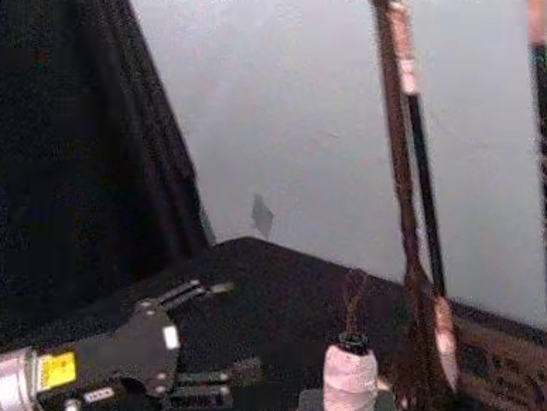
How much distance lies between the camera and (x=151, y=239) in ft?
3.469

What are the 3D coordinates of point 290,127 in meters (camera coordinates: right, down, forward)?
(0.023, -0.102, 0.737)

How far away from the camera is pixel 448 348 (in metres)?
0.366

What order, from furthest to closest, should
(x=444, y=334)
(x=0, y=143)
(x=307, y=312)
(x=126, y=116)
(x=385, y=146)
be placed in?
(x=126, y=116), (x=0, y=143), (x=307, y=312), (x=385, y=146), (x=444, y=334)

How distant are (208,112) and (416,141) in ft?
2.002

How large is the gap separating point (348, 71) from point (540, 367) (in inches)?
15.12

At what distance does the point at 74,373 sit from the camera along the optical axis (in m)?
0.387

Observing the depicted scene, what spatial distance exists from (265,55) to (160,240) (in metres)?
0.462

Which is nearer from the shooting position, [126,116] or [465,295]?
[465,295]

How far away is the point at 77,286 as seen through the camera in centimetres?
98.5

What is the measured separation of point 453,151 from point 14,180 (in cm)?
69.9

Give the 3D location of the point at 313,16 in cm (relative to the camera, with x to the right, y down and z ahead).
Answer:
(4.4, -20.8, 61.7)

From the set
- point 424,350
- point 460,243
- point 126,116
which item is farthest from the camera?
point 126,116

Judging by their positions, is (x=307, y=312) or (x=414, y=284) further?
(x=307, y=312)

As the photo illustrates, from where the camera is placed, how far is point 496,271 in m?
0.538

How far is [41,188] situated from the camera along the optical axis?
941 millimetres

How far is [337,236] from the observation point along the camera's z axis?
2.446 ft

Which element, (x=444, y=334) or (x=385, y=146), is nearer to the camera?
(x=444, y=334)

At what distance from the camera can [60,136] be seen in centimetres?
95.2

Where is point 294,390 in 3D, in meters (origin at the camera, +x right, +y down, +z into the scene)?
(0.021, 0.177, 0.526)

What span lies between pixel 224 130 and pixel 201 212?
239mm

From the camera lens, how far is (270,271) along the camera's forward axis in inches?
31.50

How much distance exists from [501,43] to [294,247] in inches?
18.75
